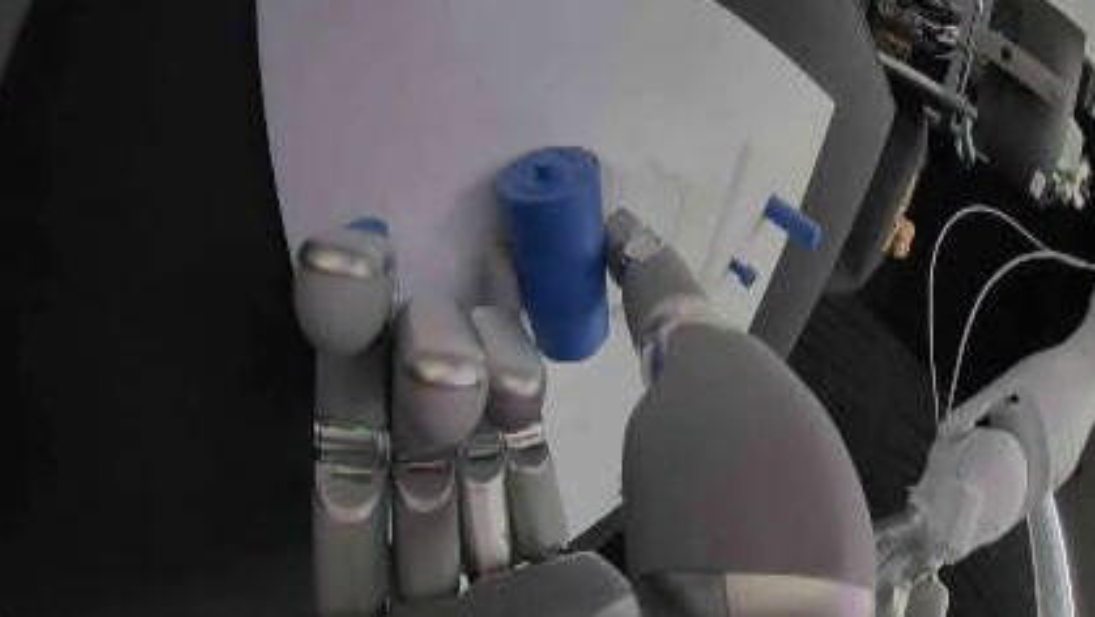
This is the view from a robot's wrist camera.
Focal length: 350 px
Q1. Is the breadth of the blue cylinder at pixel 552,200 smaller than 1.4 cm?
A1. No.

Q2. Let me know the depth of the blue cylinder at pixel 552,200.
A2. The camera is 9.7 cm from the blue cylinder at pixel 552,200.

